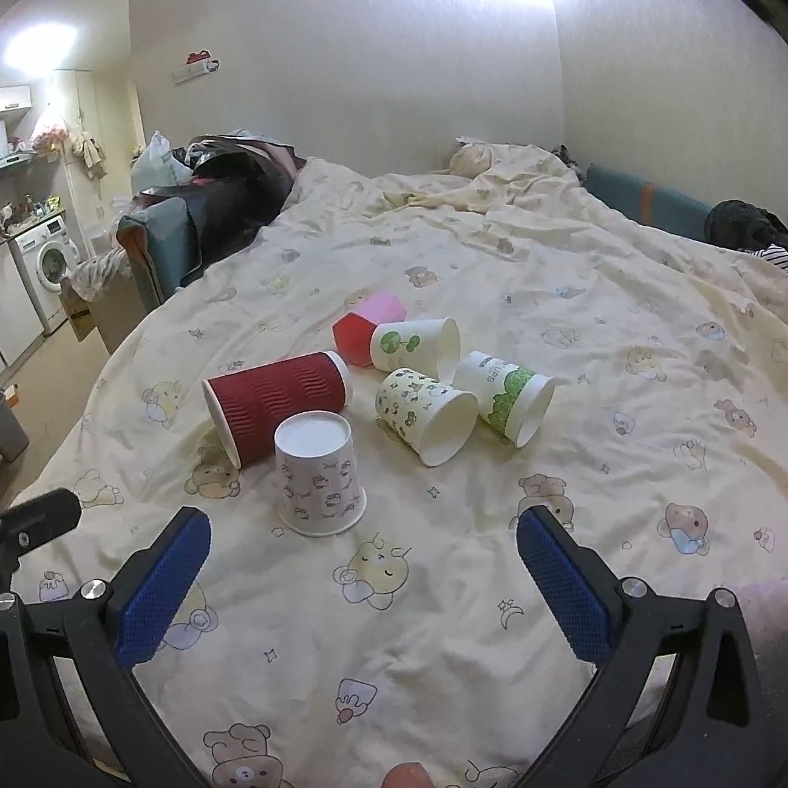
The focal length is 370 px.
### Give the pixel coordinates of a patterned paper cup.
(319, 480)

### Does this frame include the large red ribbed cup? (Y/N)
Y

